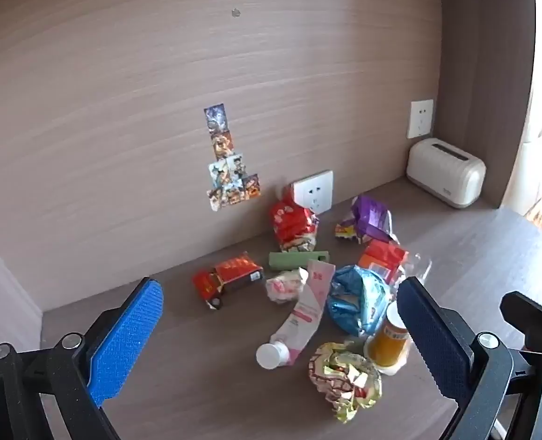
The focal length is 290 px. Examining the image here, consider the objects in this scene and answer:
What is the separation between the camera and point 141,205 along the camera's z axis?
38.7 cm

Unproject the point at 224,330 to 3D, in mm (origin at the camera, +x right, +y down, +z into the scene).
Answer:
(-64, 150, 369)

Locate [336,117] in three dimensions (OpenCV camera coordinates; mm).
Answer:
(111, -173, 459)

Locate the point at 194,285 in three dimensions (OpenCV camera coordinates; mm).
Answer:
(-120, 103, 436)

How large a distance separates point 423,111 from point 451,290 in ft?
1.307

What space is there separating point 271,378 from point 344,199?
38.4 centimetres

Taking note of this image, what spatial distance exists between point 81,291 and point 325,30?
58.2cm

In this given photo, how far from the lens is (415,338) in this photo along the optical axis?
0.293ft

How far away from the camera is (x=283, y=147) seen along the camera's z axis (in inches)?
17.51

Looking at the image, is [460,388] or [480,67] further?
[480,67]

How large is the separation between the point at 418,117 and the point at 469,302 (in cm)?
40.5

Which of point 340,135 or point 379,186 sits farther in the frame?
point 379,186

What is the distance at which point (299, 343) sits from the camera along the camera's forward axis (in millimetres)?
329

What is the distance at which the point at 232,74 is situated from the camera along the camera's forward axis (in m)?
0.346

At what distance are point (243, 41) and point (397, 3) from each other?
0.315m

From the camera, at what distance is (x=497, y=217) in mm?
478

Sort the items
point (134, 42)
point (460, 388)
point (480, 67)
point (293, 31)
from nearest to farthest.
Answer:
point (460, 388), point (134, 42), point (293, 31), point (480, 67)

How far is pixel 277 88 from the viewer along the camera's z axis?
38.5cm

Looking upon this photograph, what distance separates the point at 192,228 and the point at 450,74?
62.2 centimetres

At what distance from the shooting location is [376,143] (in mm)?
533

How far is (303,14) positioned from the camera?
33.4 centimetres

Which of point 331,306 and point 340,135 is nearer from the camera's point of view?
point 331,306

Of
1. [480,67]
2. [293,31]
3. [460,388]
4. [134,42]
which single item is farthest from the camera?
[480,67]
